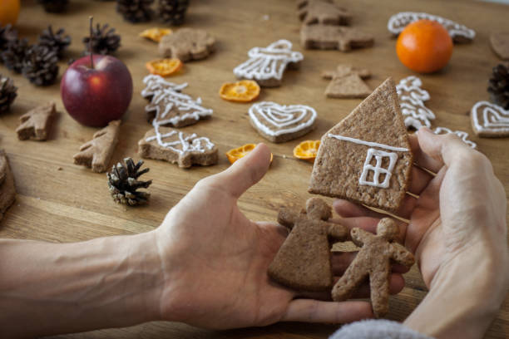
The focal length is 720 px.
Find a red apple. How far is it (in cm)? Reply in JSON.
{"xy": [96, 90], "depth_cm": 69.2}
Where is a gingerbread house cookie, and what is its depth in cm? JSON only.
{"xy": [366, 154], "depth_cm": 59.4}
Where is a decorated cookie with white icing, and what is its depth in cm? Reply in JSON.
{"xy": [447, 23], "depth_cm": 87.2}
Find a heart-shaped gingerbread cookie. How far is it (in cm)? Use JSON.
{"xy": [282, 120], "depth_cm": 71.3}
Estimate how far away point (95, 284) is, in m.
0.533
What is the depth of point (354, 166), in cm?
59.5
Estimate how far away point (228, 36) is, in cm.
87.9
